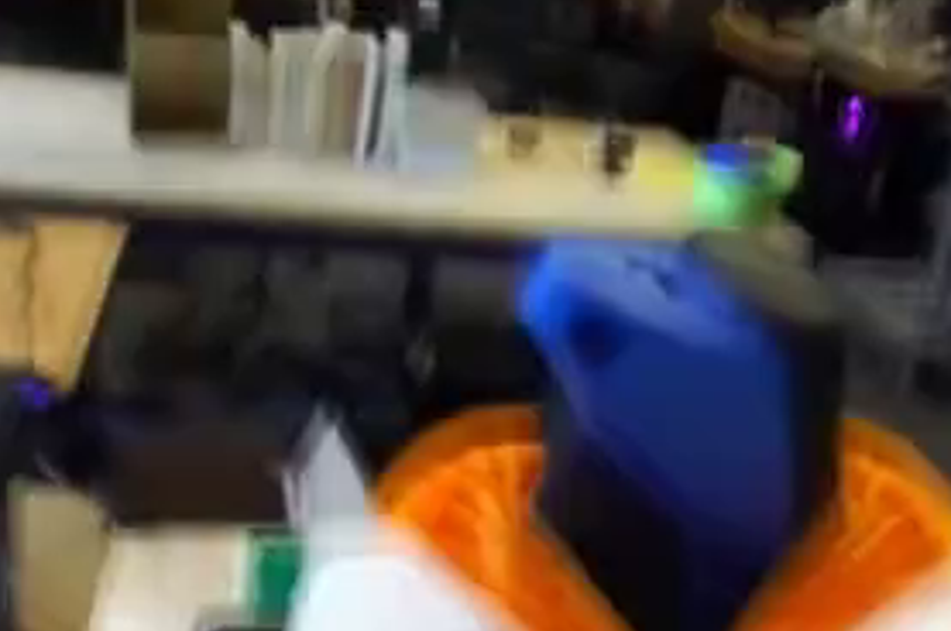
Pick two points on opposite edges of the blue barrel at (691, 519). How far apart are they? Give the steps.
True span: about 3.6 cm
Opposite edges: (547, 519), (815, 519)
Span in pixels = 815 - 547 = 268 px
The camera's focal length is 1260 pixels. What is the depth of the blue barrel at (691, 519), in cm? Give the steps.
Distance = focal length * true span / span in pixels = 1260 * 3.6 / 268 = 16.9 cm
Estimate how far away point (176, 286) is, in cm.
300.0
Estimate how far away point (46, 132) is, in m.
1.922
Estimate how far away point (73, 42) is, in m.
3.275
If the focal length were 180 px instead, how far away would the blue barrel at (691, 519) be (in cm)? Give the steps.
Distance = focal length * true span / span in pixels = 180 * 3.6 / 268 = 2.4 cm
